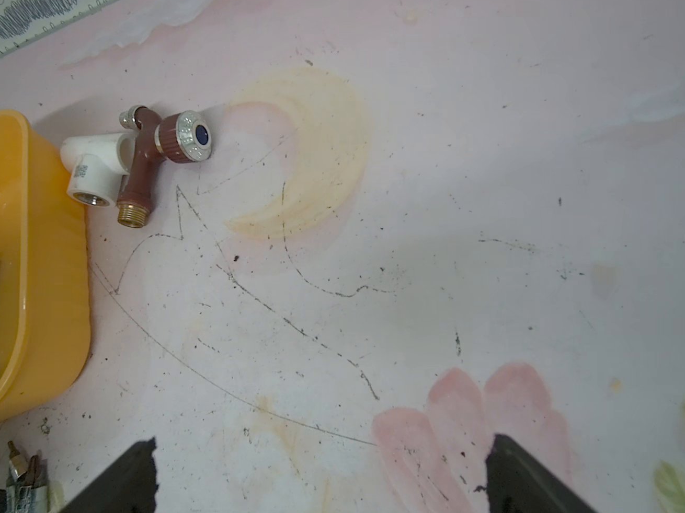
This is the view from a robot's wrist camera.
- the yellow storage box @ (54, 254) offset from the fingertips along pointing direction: 18.1cm
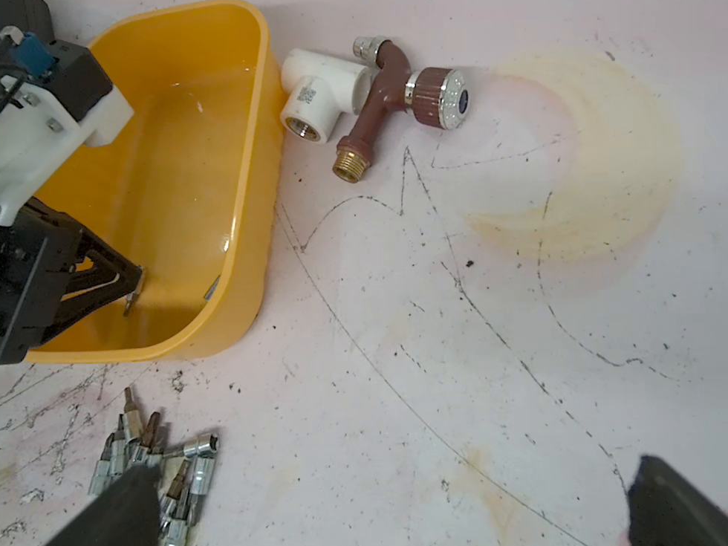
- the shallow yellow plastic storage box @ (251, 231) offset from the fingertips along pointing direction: 20.0cm
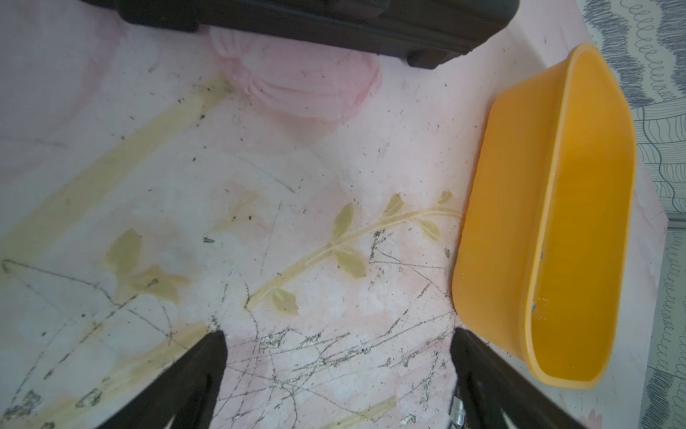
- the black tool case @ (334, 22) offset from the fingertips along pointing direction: 8.6cm
